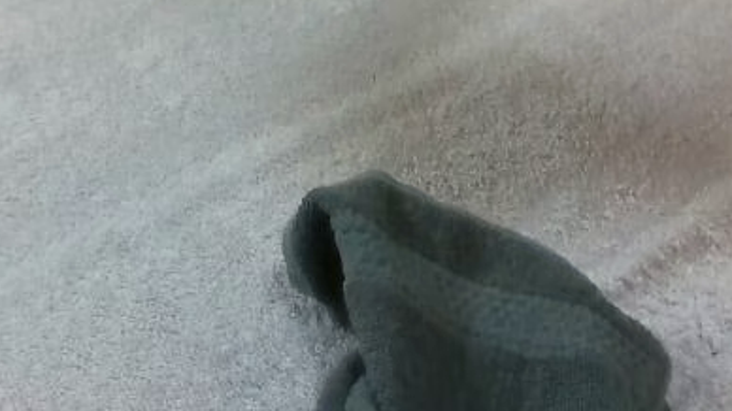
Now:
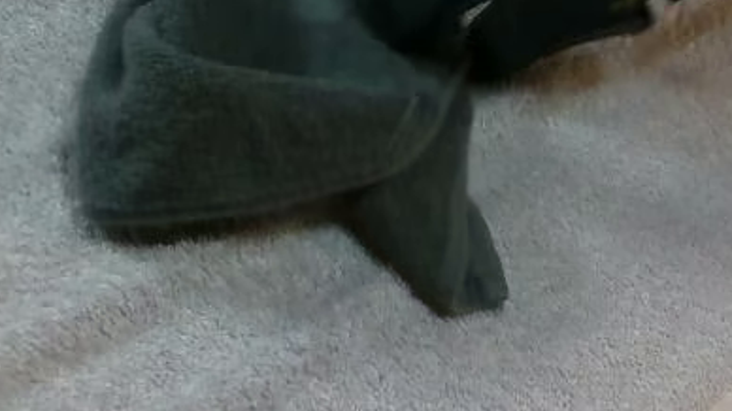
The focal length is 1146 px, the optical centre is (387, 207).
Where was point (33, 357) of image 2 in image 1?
out of view
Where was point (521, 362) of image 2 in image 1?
out of view
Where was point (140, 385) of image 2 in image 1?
out of view
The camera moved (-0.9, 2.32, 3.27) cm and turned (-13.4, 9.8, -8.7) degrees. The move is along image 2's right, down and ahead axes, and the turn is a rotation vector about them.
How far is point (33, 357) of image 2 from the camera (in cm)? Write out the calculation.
Same point in image 1: out of view, so can't triangulate
Depth by eye ≈ 34.0 cm
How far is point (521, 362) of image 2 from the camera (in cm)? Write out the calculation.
Same point in image 1: out of view, so can't triangulate
Depth by eye ≈ 38.1 cm
